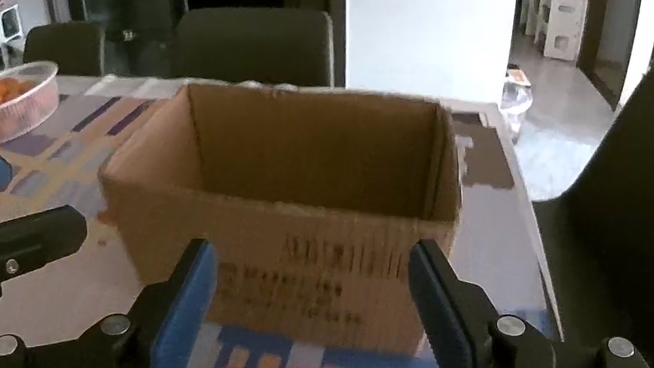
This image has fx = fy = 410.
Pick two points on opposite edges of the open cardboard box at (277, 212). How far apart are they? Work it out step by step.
Real size ≈ 19.8 cm
Edges: (266, 331), (289, 91)
Size in the image = √((289 − 266)² + (331 − 91)²) = 241 px
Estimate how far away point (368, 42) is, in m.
1.420
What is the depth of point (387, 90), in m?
1.495
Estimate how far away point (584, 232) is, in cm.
64.3
